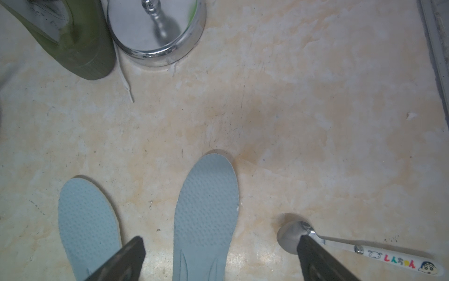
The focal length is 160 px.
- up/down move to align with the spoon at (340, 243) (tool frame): 8.9 cm down.
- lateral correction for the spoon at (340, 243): Right.
